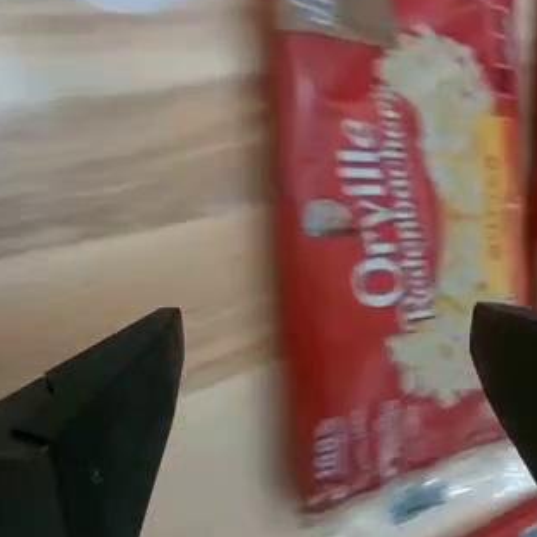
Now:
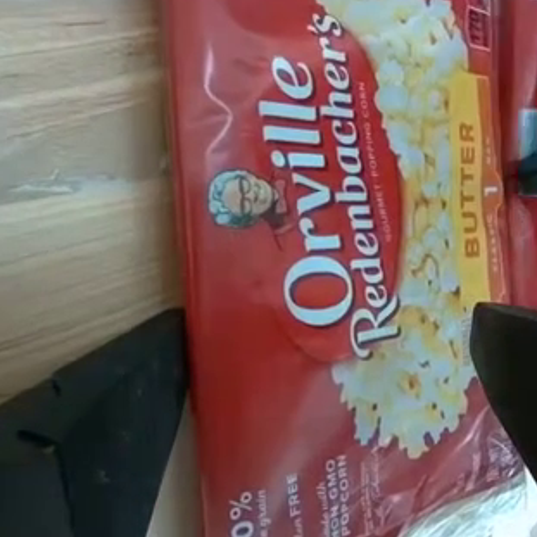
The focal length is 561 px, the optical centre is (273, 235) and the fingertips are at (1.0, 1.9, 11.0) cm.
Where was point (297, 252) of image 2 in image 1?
[363, 255]
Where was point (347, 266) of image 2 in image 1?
[398, 265]
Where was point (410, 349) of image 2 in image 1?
[445, 327]
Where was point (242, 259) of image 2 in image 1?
[325, 261]
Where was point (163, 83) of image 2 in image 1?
[271, 139]
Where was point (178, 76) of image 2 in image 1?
[282, 136]
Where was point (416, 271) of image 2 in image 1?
[451, 269]
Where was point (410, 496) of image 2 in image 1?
[444, 436]
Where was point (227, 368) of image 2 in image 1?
[308, 336]
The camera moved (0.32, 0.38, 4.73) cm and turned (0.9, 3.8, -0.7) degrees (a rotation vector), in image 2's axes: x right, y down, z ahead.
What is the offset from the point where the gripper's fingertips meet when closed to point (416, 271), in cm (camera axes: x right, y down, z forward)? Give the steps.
Match in image 1: (451, 269)
Lens distortion: small
With the camera's turn undone = (451, 269) rotated by (-0.9, -3.8, 0.7) degrees = (411, 279)
Disparity in y = 279 - 271 = 8 px, too small to triangulate
Depth ≈ 13.7 cm
Right of the camera = (x - centre x) × depth / focal length = (416 - 273) × 13.7 / 561 = 3.5 cm
Down from the camera = (y - centre y) × depth / focal length = (271 - 235) × 13.7 / 561 = 0.9 cm
From the fingertips = (right, down, depth) - fingertips = (3.5, 0.9, 13.7) - (1.0, 1.9, 11.0) = (2.5, -1.0, 2.7) cm
Between the fingers? no
